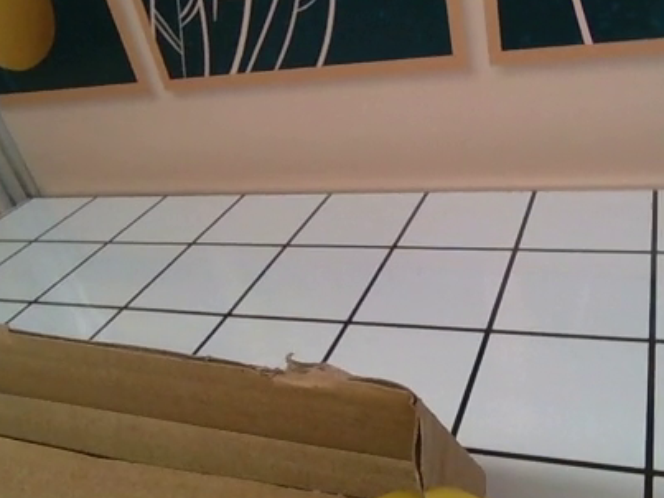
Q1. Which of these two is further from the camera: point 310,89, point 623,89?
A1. point 310,89

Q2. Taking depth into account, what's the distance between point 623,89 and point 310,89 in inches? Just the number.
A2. 11.4

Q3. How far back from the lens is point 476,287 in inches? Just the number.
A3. 17.8

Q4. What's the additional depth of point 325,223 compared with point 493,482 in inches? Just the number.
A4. 11.4

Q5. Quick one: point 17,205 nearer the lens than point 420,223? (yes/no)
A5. no

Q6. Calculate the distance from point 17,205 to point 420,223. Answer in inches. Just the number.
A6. 22.2

